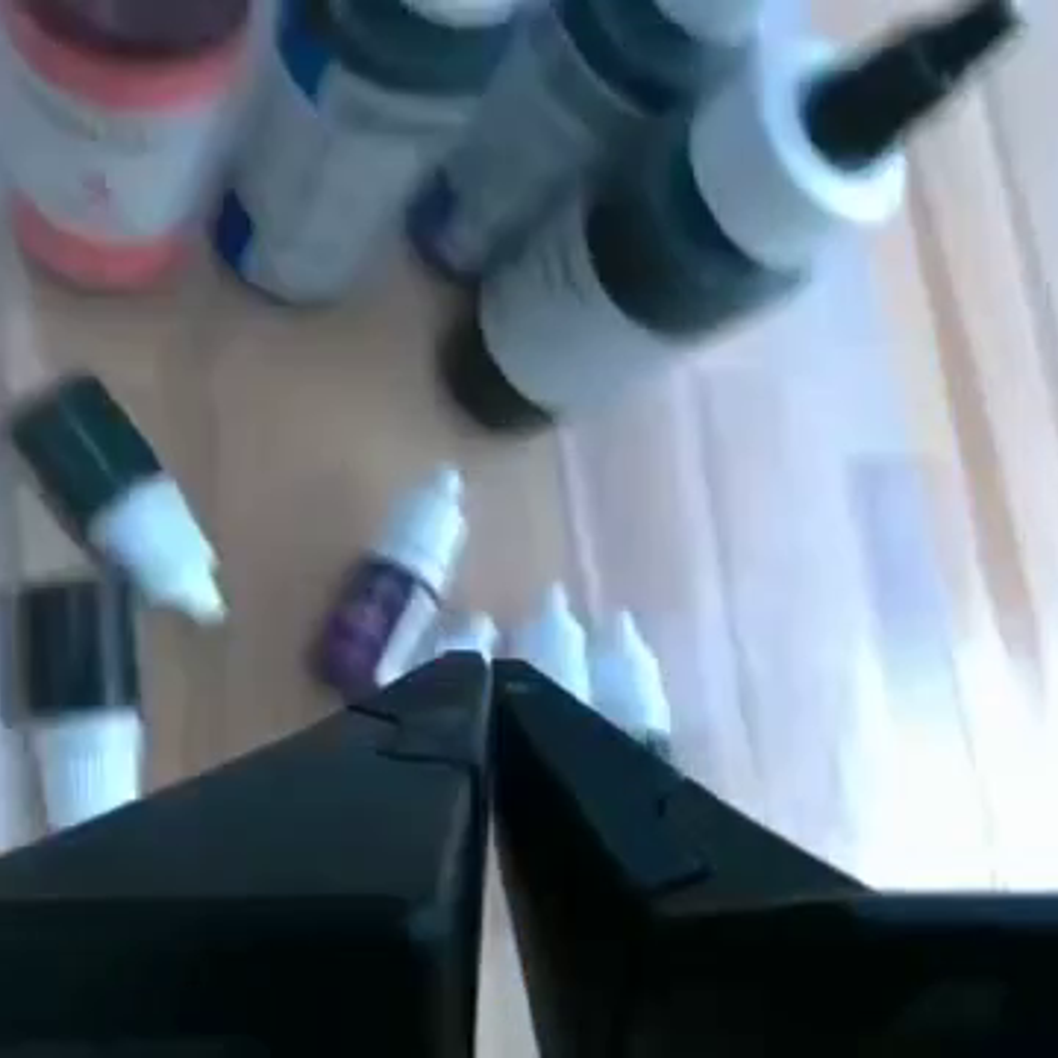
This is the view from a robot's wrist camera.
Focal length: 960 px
Operator: The purple-labelled bottle at [383, 612] less wide than 7 millimeters?
Robot: no
Operator: How long would a straight line from the purple-labelled bottle at [383, 612] to the small dark food coloring bottle at [762, 174] be?
Robot: 99 millimeters
Operator: What's the depth to the small dark food coloring bottle at [762, 174]?
Robot: 131 millimeters
